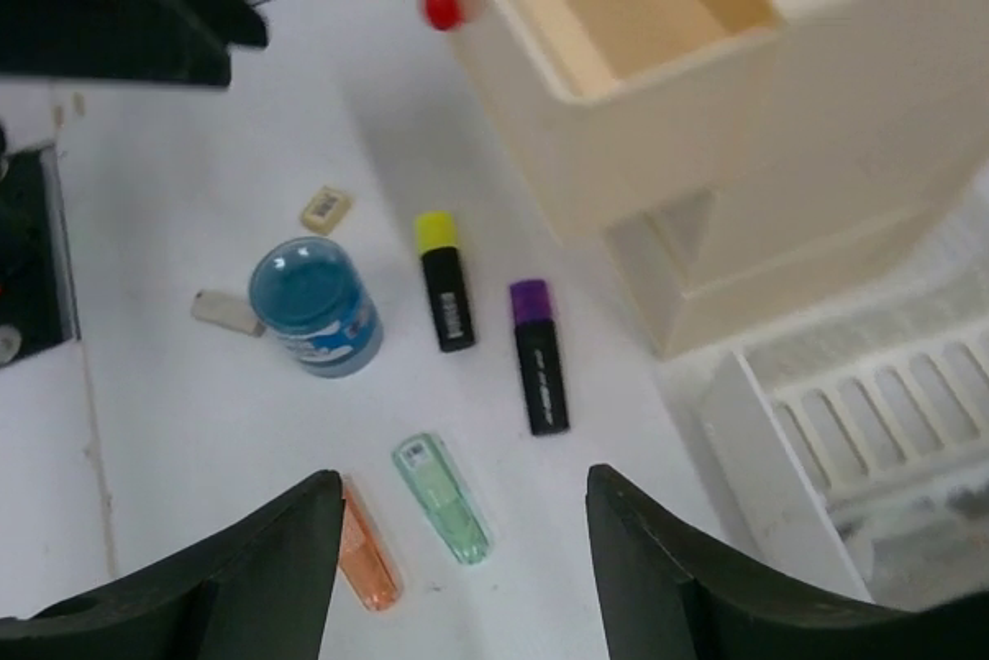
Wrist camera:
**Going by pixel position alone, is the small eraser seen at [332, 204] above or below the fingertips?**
above

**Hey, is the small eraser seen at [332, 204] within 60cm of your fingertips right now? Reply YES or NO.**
YES

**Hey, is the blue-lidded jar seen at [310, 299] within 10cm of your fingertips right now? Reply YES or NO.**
NO

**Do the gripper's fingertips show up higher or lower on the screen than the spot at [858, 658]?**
higher

